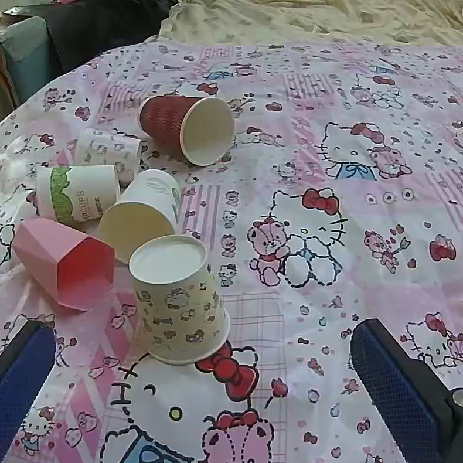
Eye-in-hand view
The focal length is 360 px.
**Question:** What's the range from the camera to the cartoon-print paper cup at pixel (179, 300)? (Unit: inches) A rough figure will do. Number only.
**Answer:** 9

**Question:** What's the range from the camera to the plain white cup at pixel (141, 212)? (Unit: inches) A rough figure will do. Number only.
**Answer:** 12

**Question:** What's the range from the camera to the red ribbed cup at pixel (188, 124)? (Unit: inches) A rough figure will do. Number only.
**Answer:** 16

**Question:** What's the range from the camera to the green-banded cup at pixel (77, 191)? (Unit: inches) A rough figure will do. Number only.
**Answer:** 14

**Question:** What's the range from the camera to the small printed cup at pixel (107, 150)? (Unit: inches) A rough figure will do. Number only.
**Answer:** 16

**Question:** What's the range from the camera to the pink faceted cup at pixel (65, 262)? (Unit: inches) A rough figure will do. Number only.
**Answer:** 11

